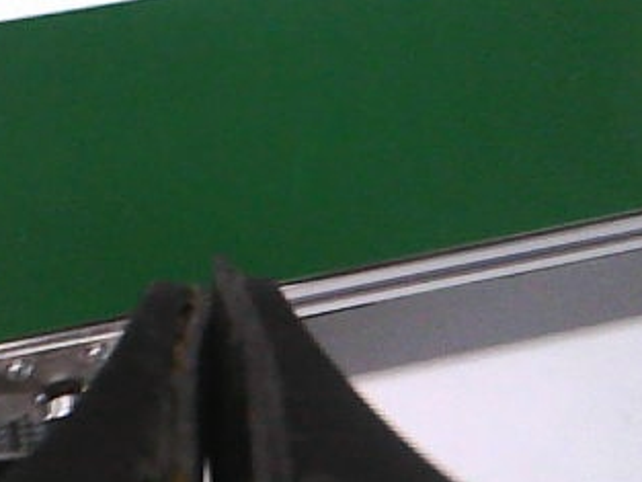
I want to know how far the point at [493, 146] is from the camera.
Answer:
Close to 366 mm.
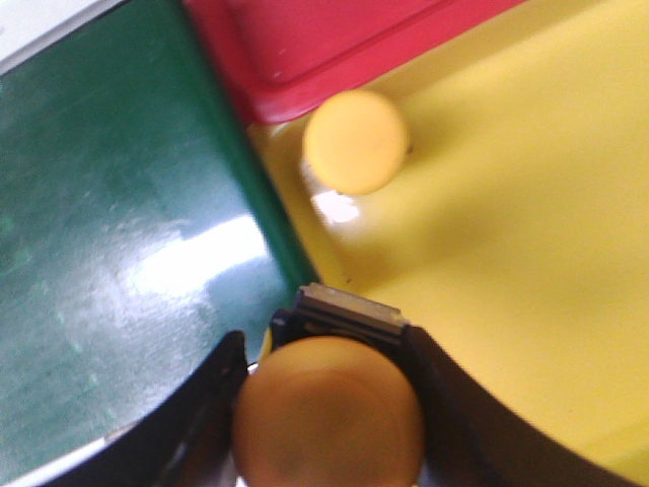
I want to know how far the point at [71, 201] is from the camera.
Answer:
Close to 208 mm.
